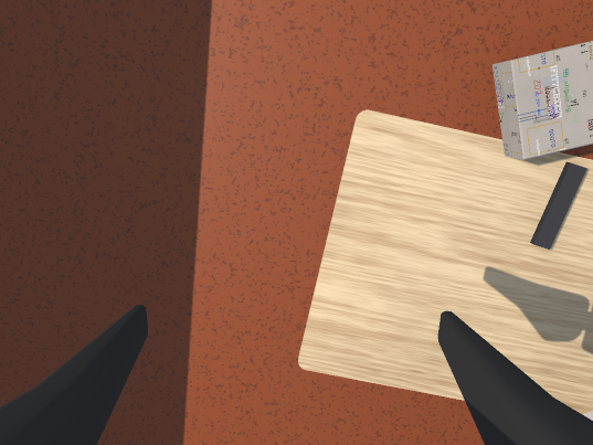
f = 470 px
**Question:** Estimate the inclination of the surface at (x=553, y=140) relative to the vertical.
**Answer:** Approx. 90 deg.

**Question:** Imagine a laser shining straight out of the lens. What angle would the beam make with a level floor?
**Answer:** Approx. 76 deg.

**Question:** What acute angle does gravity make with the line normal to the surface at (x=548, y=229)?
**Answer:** Approx. 1 deg.

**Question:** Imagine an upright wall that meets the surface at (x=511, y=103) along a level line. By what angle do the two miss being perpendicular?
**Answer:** Approx. 88 deg.

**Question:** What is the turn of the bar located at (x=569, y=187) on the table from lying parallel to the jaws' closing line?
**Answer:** Approx. 73 deg.

